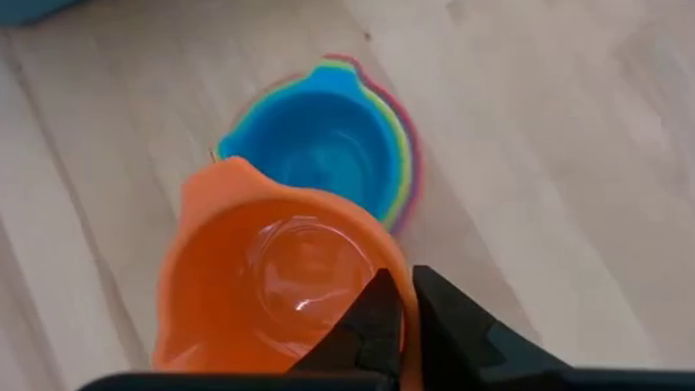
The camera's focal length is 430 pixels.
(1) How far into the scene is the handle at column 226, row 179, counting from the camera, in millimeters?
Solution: Approximately 108 mm.
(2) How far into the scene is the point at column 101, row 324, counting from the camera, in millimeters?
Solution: Approximately 229 mm.
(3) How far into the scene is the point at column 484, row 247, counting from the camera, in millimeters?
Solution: Approximately 218 mm.
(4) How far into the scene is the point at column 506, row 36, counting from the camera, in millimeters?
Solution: Approximately 235 mm.
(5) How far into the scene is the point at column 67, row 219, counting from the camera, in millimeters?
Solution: Approximately 241 mm.
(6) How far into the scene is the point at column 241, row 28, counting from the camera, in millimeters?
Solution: Approximately 250 mm.
